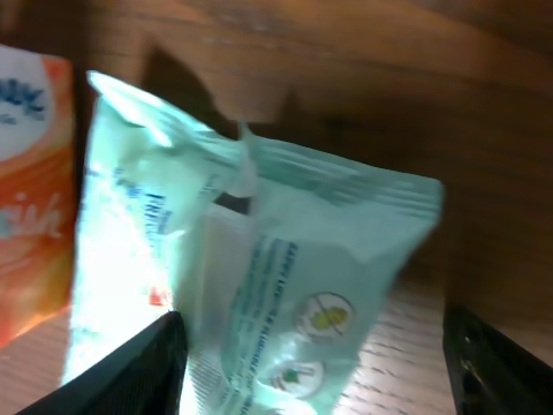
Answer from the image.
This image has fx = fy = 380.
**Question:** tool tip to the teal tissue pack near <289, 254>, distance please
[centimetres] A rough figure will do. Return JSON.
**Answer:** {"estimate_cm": 3}

